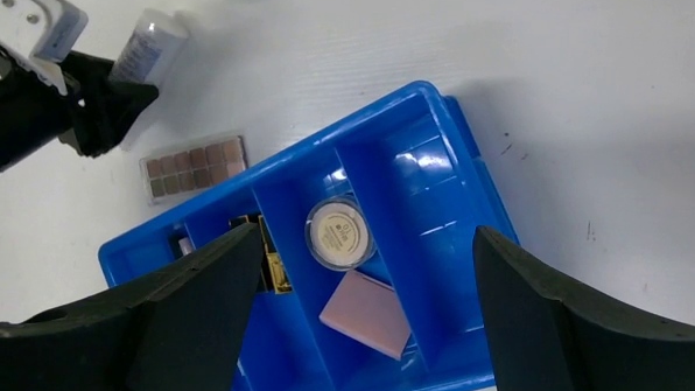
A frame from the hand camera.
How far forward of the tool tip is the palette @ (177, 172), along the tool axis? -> 22.3 cm
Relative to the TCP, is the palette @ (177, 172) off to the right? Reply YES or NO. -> NO
